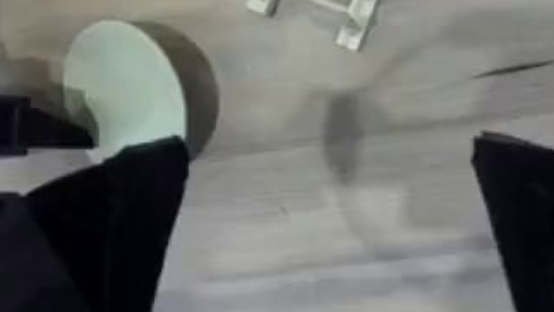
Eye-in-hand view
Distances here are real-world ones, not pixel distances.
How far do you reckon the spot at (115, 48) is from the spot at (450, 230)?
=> Approximately 27.0 cm.
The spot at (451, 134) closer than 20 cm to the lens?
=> No.
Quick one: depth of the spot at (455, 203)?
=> The camera is 43.2 cm from the spot at (455, 203).
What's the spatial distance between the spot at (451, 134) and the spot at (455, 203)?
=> My estimate is 4.8 cm.
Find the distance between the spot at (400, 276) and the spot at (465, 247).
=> Just about 5.0 cm.
